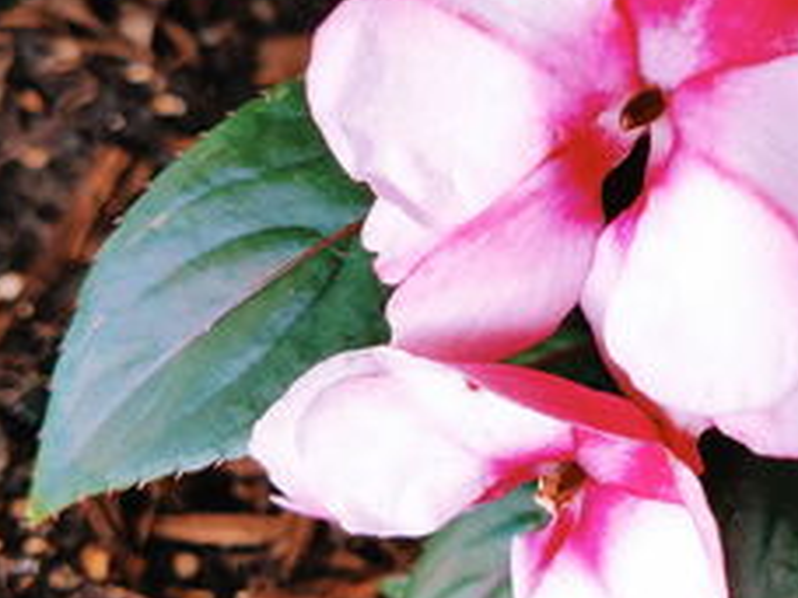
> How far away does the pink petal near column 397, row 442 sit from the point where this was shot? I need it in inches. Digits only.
8.3
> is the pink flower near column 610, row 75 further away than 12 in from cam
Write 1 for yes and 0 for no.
0
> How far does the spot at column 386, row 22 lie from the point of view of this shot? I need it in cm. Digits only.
20.2
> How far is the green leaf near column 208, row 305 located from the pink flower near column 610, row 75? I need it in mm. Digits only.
67
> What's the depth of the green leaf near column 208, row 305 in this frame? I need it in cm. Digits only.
25.5
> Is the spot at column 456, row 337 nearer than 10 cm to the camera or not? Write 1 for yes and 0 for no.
0
